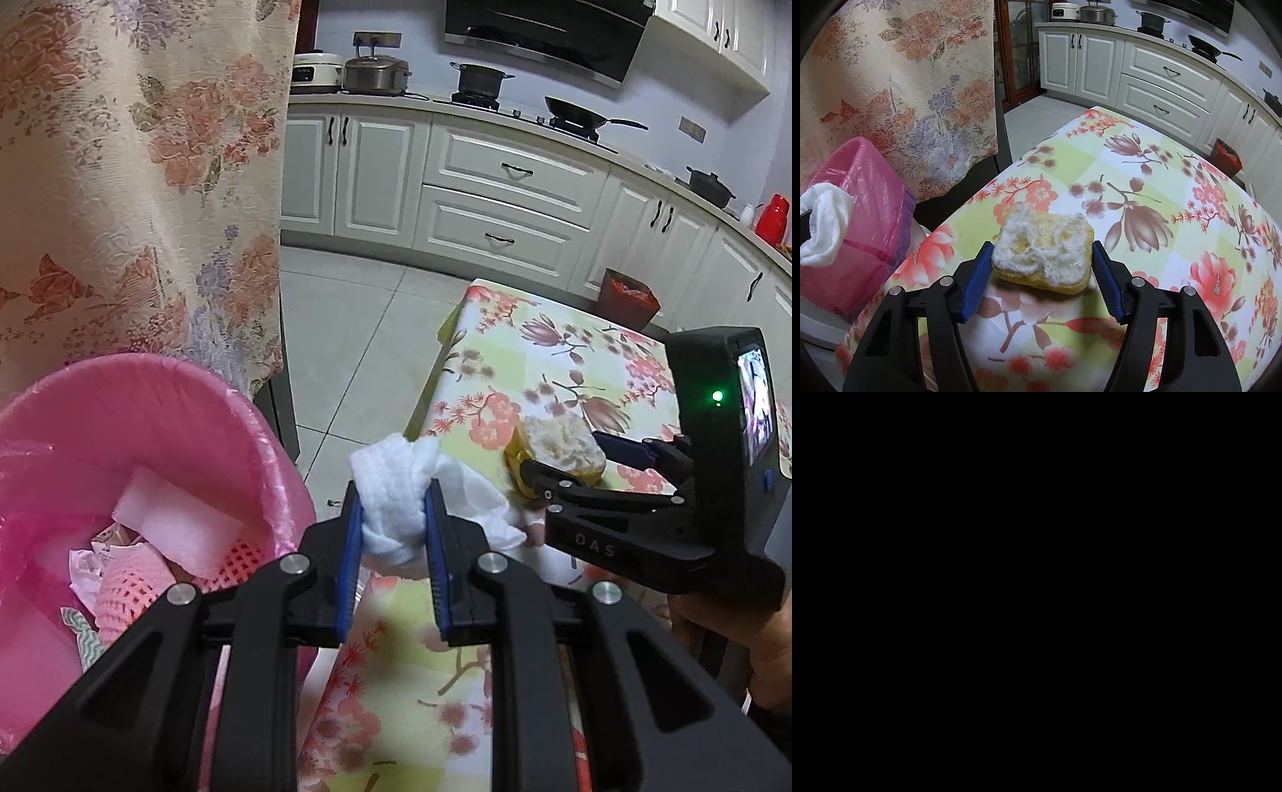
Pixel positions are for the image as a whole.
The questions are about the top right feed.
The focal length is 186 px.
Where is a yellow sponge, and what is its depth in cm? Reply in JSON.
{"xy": [1044, 253], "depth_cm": 10.9}
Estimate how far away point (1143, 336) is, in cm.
4.4
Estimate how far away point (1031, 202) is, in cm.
16.7
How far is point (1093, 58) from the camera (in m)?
1.09
